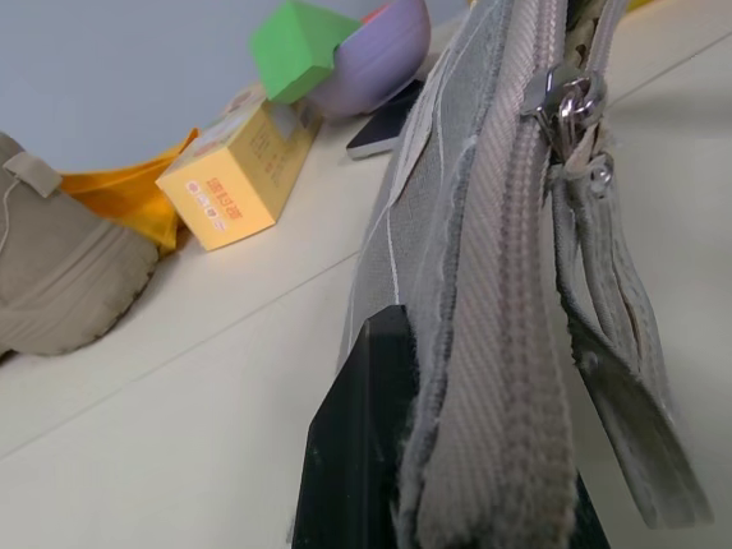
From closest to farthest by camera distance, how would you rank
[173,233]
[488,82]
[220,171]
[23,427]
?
1. [488,82]
2. [23,427]
3. [220,171]
4. [173,233]

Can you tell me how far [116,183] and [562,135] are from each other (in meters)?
0.404

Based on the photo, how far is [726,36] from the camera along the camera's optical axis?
267 millimetres

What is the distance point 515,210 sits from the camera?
0.061m

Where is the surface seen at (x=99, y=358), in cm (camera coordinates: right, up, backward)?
(-16.7, -5.2, -31.4)

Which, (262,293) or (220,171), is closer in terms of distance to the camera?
(262,293)

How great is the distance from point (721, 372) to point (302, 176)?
1.101ft

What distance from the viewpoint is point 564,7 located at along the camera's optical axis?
7.4 centimetres

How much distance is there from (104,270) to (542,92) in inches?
12.81

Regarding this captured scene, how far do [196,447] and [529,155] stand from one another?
7.13 inches

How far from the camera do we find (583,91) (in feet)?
0.223

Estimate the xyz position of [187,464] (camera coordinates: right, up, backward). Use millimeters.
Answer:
(-69, -73, -193)

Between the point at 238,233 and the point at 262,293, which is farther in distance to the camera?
the point at 238,233

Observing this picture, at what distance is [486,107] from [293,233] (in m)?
0.268

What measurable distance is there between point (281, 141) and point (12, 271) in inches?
8.10

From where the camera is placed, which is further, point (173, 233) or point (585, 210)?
point (173, 233)

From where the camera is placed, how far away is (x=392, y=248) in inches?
4.52

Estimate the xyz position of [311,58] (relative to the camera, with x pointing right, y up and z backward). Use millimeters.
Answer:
(-38, 151, -354)

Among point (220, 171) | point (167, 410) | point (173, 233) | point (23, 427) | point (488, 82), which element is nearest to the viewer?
point (488, 82)

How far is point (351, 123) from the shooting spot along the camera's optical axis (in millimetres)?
456

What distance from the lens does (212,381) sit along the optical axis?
0.233m

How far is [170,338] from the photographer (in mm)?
290

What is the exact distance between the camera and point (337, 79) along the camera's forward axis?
389 mm
